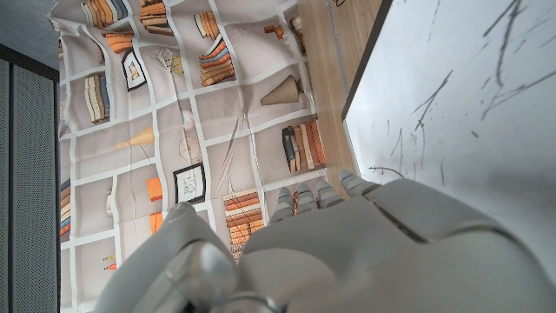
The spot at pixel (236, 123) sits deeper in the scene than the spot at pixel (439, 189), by 47 cm.
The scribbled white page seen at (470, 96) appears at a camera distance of 10 cm.
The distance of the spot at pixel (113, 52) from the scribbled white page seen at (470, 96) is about 92 cm.
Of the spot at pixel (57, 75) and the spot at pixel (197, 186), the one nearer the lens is the spot at pixel (197, 186).
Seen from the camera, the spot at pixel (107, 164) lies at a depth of 62 cm.
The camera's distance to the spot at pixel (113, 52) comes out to 67 cm.
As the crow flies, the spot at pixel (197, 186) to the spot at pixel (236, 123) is 21 cm.
